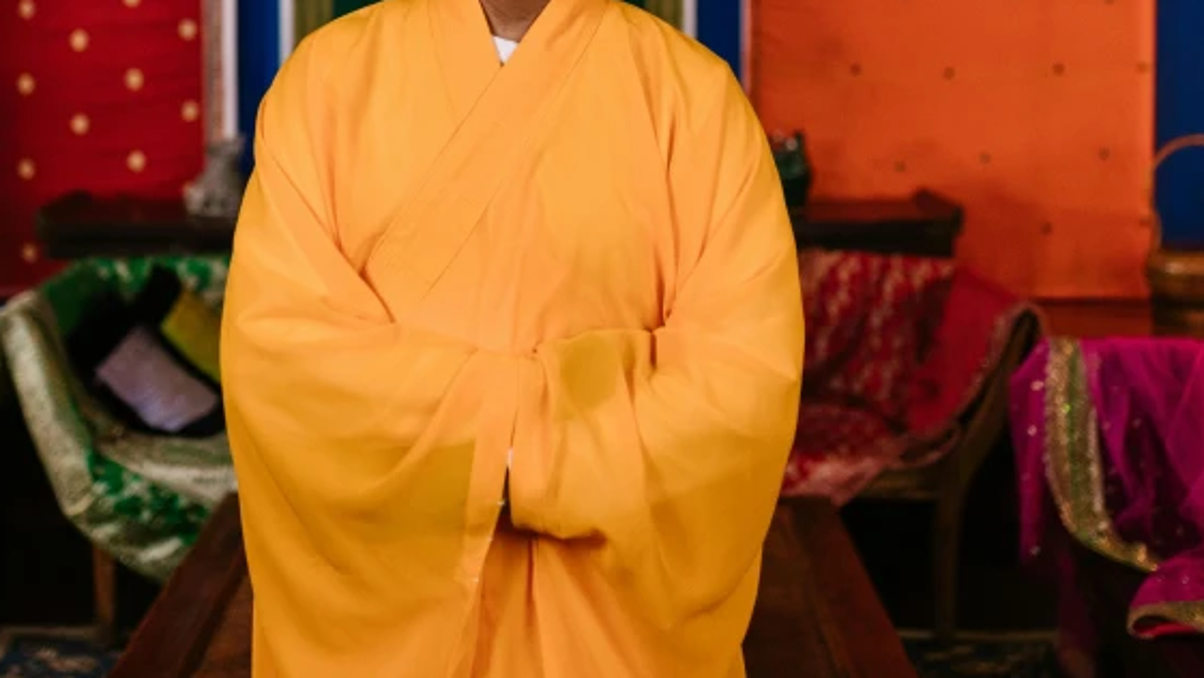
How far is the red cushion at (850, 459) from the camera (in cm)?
407.4
